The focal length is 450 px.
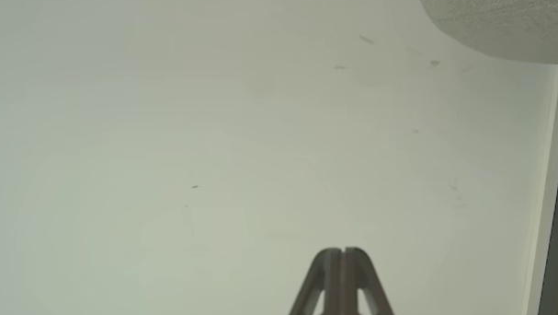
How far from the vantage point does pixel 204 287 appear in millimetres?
704

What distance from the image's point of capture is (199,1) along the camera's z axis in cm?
60.7

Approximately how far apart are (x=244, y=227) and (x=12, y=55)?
1.123ft

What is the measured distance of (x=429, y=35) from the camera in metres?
0.607

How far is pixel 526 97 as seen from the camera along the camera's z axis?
0.619 metres

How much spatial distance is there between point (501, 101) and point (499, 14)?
0.355 meters

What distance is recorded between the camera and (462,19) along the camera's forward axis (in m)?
0.373

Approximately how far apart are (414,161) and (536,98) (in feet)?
0.638

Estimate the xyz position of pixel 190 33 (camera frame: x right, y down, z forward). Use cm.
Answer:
(-10.0, -14.9, 61.7)

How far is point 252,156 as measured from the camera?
2.139 ft

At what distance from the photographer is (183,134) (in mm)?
647

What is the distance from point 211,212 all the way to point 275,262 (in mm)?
120

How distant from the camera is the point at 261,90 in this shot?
2.070 ft

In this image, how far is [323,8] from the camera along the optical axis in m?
0.604

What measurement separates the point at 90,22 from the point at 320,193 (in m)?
0.346

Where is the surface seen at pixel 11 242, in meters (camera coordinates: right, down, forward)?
(-0.361, 0.117, 0.680)

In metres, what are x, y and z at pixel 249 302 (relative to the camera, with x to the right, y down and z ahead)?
(-0.045, 0.221, 0.709)

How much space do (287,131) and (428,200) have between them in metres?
0.232
